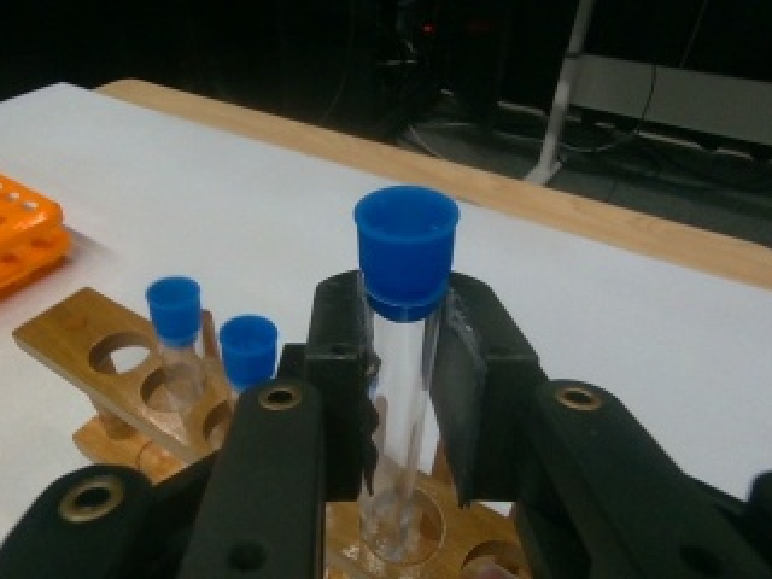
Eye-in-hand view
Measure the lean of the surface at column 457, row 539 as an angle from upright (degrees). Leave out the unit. 89
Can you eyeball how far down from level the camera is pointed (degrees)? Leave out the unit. 40
